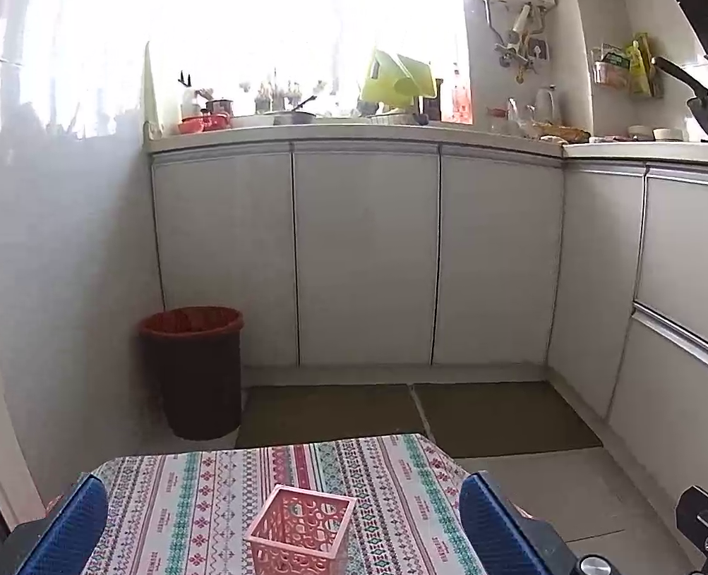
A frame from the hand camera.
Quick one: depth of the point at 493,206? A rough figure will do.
1202 millimetres
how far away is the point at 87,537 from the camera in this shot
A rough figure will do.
77 millimetres
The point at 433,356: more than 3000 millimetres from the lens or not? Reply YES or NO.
NO
